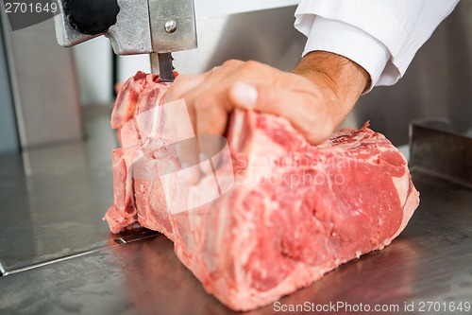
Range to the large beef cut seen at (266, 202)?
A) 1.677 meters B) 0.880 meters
B
